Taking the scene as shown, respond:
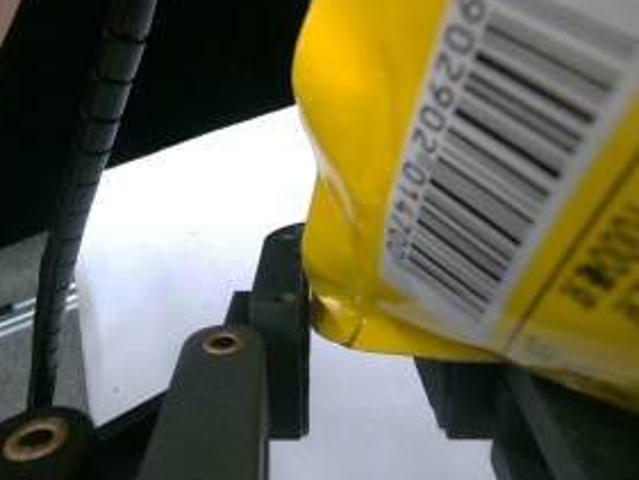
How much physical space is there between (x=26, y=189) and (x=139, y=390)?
1.028 metres

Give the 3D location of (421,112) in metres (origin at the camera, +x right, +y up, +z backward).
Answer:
(0.013, 0.016, -0.061)

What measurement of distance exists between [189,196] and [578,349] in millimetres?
269

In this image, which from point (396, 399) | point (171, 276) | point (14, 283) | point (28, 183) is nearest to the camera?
point (396, 399)

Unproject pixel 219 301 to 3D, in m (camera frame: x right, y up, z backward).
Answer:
(-0.050, -0.031, -0.249)

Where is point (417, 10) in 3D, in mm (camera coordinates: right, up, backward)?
(12, 28, -61)

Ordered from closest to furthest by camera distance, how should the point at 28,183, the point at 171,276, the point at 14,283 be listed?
1. the point at 171,276
2. the point at 28,183
3. the point at 14,283

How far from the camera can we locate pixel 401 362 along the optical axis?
213 millimetres

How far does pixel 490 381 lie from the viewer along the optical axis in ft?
0.258

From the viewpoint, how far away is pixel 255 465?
0.053m

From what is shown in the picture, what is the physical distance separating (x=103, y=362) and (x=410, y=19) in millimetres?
223

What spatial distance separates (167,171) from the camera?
12.78 inches

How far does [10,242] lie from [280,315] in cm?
129.4

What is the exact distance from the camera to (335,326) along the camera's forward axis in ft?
0.271

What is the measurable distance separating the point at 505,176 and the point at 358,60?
0.077 ft

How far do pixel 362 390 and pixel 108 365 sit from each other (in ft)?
0.394

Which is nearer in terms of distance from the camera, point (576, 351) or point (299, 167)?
point (576, 351)

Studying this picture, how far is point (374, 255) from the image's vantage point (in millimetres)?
68

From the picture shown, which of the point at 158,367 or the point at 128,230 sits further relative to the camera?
the point at 128,230

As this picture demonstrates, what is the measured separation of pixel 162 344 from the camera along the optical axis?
0.772 feet

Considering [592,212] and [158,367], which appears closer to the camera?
[592,212]

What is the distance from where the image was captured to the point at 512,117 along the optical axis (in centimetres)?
4.6

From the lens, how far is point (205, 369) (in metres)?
0.067
